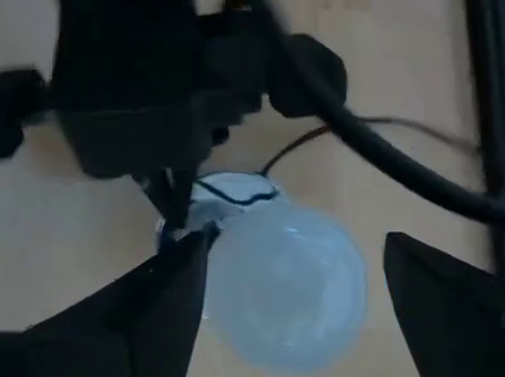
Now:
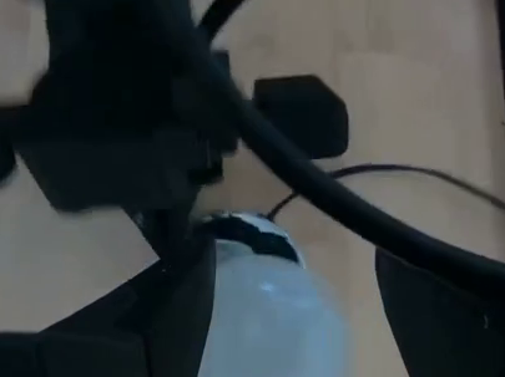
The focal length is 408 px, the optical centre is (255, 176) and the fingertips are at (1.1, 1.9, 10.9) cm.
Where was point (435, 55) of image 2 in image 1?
[407, 9]
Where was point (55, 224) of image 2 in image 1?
[56, 191]
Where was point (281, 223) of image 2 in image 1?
[273, 177]
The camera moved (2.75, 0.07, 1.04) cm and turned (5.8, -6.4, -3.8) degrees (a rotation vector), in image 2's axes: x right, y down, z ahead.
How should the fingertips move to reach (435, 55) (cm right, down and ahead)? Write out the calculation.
Match in image 1: (407, 9)
Lens distortion: small
Corrected for the turn = (407, 9) rotated by (-5.8, 6.4, 3.8) degrees = (465, 60)
Parallax in x = 465 − 435 = 30 px
Pixels from centre = 465 − 255 = 210 px
Depth = (focal length × move right − pixels from centre × move ahead) / parallax = (408 × 2.75 − 210 × 1.04) / 30 = (1122 − 218.4) / 30 = 903.6 / 30 = 30.1 cm
Right of the camera = (x − centre x) × depth / focal length = (435 − 255) × 30.1 / 408 = 13.3 cm
Down from the camera = (y − centre y) × depth / focal length = (55 − 176) × 30.1 / 408 = -8.9 cm
Offset = (right, down, depth) − fingertips = (13.3, -8.9, 30.1) − (1.1, 1.9, 10.9) = (12.2, -10.8, 19.2) cm
Would closing now pinch that exact spot? no
